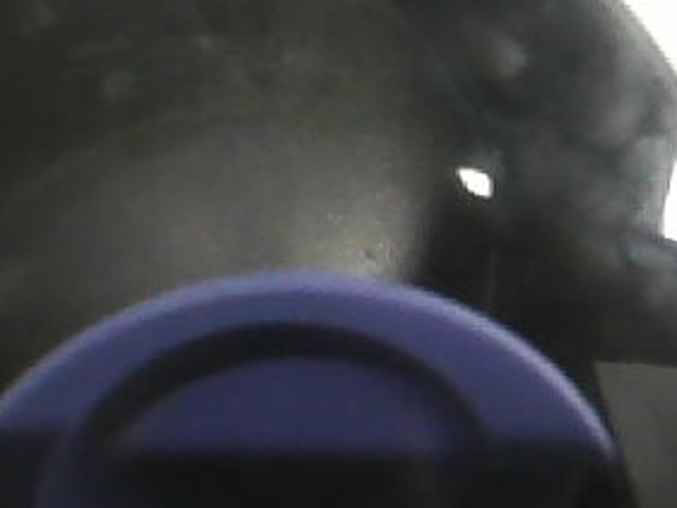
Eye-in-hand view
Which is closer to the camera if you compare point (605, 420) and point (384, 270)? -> I'd say point (605, 420).
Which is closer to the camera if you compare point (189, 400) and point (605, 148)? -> I'd say point (189, 400).
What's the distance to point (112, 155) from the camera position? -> That's 8.0 inches.
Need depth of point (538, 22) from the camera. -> Depth: 8.2 inches.
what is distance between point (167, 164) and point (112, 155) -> Somewhere around 0.4 inches.
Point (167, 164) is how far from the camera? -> Depth: 8.1 inches.
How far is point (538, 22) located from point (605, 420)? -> Roughly 4.6 inches.
